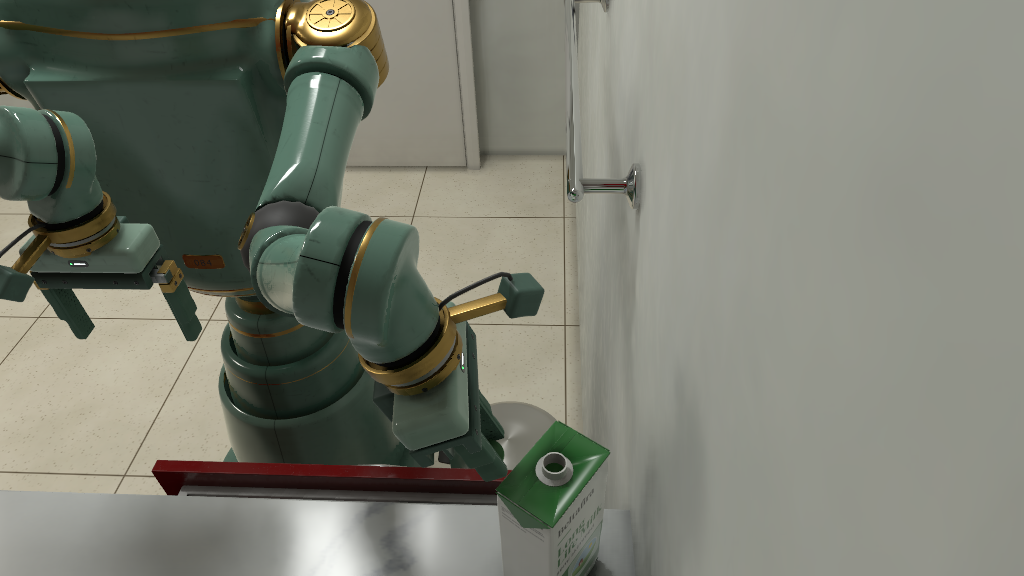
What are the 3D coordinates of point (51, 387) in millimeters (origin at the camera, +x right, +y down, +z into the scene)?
(-1387, 300, 2045)

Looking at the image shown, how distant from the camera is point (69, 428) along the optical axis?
192.8 centimetres

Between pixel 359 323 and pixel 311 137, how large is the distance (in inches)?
15.50

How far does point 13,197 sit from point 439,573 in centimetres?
52.4

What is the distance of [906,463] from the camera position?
0.172 metres

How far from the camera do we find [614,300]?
975 millimetres

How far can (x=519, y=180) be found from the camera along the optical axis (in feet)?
9.240

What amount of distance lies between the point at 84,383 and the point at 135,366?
0.144 m

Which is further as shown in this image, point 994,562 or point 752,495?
point 752,495

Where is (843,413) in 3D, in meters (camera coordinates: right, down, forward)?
(0.102, 0.039, 0.209)

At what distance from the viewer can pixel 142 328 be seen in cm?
222.4

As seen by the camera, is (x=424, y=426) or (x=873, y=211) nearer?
(x=873, y=211)

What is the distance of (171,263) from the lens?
66.6 centimetres

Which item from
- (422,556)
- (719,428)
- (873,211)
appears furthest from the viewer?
(422,556)

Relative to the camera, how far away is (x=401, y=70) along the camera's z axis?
262.4 cm

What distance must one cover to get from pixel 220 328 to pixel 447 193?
3.345 ft

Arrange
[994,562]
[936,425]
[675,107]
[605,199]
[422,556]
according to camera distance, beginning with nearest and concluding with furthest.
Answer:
[994,562] < [936,425] < [675,107] < [422,556] < [605,199]

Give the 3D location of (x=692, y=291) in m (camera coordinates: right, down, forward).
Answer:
(0.116, 0.002, 0.435)

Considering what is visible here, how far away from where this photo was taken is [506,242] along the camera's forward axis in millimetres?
2507

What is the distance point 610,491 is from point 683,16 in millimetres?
718

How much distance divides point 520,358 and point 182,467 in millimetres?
1287

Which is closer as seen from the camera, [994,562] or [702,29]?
[994,562]

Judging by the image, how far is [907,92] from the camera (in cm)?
17.3
